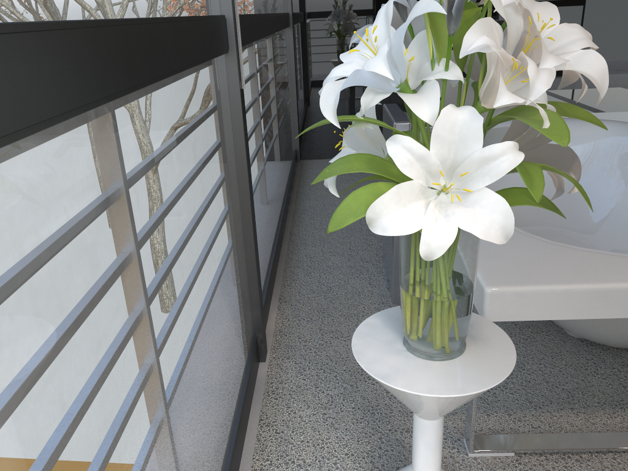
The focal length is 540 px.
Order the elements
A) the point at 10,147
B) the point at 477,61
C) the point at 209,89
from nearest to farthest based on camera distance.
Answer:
the point at 477,61, the point at 10,147, the point at 209,89

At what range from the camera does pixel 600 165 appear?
8.84 feet

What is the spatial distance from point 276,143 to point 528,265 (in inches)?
110

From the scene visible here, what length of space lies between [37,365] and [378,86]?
10.5ft

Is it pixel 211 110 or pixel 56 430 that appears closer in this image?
pixel 211 110

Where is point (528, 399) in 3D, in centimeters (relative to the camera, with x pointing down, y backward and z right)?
(50, -159, 63)

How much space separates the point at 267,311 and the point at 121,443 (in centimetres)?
68

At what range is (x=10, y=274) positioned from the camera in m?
3.56

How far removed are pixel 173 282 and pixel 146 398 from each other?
5594mm

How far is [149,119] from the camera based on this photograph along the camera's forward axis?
7950mm

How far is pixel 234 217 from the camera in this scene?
7.46 ft

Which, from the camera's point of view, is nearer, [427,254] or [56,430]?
[427,254]

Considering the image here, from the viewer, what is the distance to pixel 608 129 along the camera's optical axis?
8.87ft

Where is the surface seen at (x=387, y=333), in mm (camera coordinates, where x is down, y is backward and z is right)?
(207, -1082, 146)

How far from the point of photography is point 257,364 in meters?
1.78

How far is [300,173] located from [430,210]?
10.6 ft

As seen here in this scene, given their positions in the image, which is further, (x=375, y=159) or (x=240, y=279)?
(x=240, y=279)

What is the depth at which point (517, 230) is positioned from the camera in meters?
1.48

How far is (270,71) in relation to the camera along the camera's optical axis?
12.3 feet

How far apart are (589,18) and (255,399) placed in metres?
3.67

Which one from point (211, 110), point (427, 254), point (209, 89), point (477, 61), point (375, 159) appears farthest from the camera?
point (209, 89)

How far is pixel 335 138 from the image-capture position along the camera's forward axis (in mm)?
4218

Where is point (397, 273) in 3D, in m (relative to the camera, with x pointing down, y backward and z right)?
(0.17, -2.08, 0.32)
